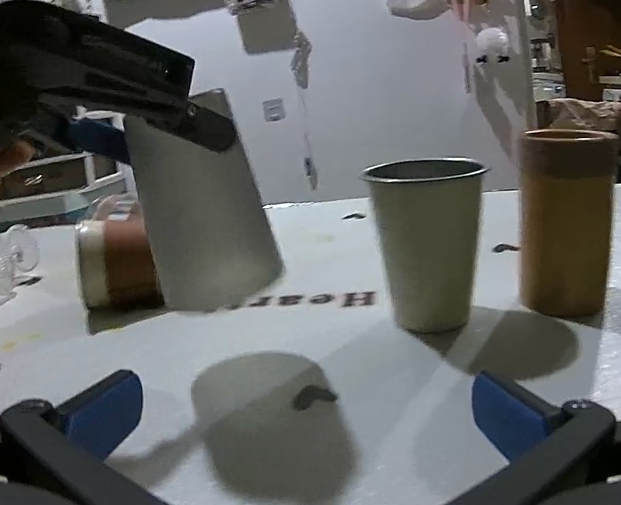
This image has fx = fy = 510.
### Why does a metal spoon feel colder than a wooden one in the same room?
Metal conducts heat away from your hand faster than wood does.

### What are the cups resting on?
They are on a white tabletop with some dark printed lettering and marks.

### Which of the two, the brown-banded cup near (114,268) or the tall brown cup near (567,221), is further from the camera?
brown-banded cup

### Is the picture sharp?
No, it looks rather soft and grainy, with limited fine detail.

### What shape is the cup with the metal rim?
Round, tapering towards the base

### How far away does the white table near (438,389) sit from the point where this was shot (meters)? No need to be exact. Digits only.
0.26

